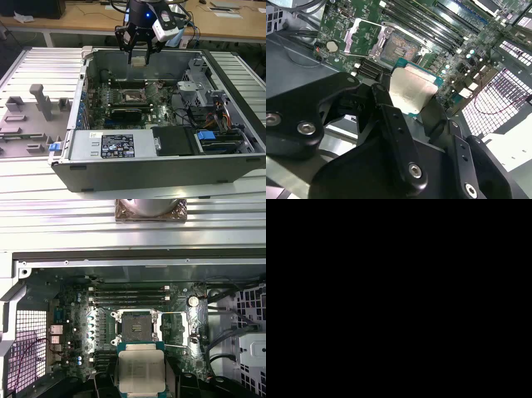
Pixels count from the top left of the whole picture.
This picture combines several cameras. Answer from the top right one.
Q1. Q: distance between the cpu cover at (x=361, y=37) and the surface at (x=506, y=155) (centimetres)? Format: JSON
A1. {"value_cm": 54.4}

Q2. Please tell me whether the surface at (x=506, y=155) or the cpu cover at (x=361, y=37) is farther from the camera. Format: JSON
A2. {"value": "surface at (x=506, y=155)"}

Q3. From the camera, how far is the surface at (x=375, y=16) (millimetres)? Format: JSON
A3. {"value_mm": 272}

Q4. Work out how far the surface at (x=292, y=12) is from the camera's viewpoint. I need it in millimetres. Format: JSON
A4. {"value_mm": 280}

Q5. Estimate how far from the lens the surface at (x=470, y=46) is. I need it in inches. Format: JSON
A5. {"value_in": 11.7}

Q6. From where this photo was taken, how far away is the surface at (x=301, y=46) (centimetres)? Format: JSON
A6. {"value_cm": 31.9}

